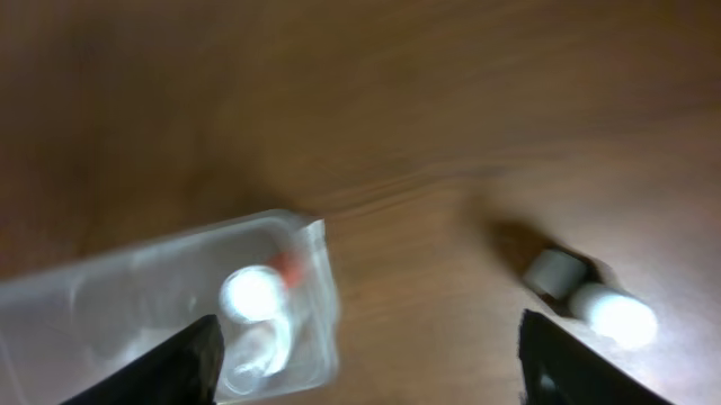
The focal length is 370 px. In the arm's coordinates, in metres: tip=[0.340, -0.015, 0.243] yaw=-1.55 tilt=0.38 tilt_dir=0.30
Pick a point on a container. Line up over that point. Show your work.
Container: pixel (91, 313)
Spot straight below the gripper: (388, 221)
Error right in the image: about -0.318 m
Error up in the image: about -0.108 m
Image right, in the arm's axes = (cos(yaw), sin(yaw)) = (cos(-1.55), sin(-1.55)) = (0.021, -1.000)
Image up, in the arm's axes = (-sin(yaw), cos(yaw)) = (1.000, 0.021)
Move = error right * image right + error up * image up = -0.318 * (0.021, -1.000) + (-0.108) * (1.000, 0.021) = (-0.115, 0.316) m
New position = tip + move = (0.340, -0.015) + (-0.115, 0.316) = (0.225, 0.301) m
Distance to move = sqrt((-0.115)^2 + 0.316^2) = 0.336 m
Lined up before the move (within 0.02 m)? 0.336 >= 0.02, so no
